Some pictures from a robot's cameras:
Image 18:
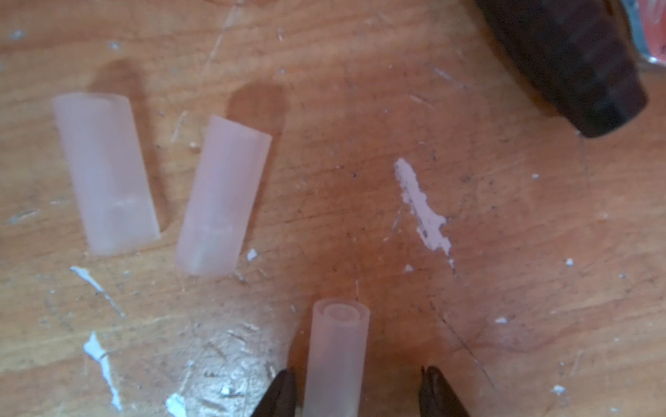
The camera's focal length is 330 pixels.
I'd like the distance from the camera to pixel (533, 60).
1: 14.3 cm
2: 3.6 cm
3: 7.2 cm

3: 7.2 cm

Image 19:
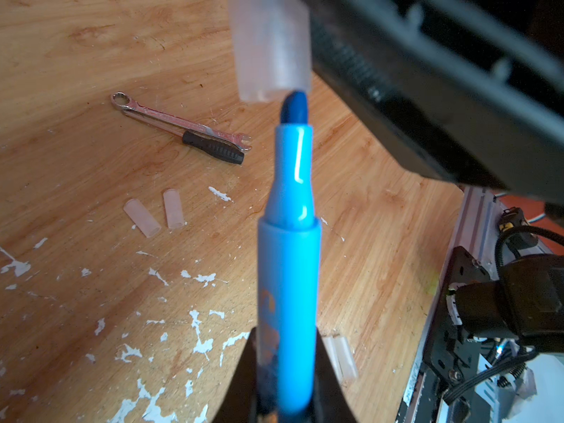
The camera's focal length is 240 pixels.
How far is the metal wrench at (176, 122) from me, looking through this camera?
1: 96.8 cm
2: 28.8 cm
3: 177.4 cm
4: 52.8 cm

2: 28.8 cm

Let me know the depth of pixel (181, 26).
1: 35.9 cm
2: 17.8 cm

1: 35.9 cm

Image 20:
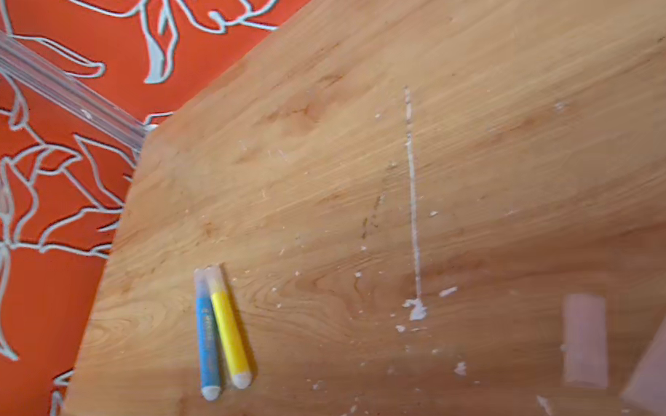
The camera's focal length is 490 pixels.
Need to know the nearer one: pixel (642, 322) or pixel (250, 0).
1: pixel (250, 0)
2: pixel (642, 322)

2: pixel (642, 322)

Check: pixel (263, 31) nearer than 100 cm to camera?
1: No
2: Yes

2: Yes

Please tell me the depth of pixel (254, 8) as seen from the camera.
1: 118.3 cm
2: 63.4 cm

2: 63.4 cm

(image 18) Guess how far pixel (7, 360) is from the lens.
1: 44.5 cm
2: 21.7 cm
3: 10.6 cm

3: 10.6 cm

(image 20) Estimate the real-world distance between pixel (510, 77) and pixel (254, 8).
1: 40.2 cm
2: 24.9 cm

1: 40.2 cm

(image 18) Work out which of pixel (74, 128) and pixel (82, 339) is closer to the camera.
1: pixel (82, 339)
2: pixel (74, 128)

2: pixel (74, 128)

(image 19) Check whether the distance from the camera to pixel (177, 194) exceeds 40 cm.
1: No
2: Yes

1: No

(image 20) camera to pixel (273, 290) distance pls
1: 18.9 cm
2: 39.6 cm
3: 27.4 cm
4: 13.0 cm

2: 39.6 cm

